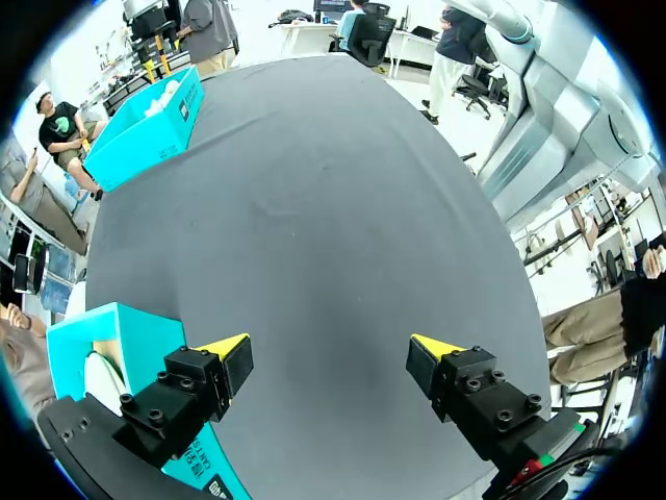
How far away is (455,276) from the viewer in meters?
0.33

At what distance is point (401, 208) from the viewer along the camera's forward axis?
14.62 inches

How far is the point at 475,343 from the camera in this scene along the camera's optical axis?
0.937 ft

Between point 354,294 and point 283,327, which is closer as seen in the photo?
point 283,327

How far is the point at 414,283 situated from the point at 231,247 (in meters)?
0.29

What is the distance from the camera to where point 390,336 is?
0.942 feet

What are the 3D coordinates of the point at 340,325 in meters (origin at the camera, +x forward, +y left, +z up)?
(0.290, -0.013, -0.096)

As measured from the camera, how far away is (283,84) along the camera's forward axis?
54.6 cm

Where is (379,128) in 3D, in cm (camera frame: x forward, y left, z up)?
(46.4, -11.6, 30.8)

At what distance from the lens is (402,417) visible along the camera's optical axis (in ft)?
0.79

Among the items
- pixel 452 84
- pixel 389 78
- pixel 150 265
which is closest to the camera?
pixel 150 265

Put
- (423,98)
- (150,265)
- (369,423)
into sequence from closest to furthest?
(369,423) → (150,265) → (423,98)

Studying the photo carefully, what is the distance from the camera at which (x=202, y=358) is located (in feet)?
0.22

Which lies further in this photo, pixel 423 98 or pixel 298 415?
pixel 423 98

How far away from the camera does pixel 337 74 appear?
600 mm

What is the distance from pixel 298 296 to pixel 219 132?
1.474 feet

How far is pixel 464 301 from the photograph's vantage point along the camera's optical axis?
31.3 cm

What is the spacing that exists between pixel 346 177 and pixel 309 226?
4.90 inches

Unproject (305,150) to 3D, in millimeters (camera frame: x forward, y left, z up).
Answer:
(413, 53, 214)

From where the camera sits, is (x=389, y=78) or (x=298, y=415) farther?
(x=389, y=78)

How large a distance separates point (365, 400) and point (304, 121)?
57.0cm

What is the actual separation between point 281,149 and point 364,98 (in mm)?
338

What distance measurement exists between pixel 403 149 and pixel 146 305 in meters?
0.60
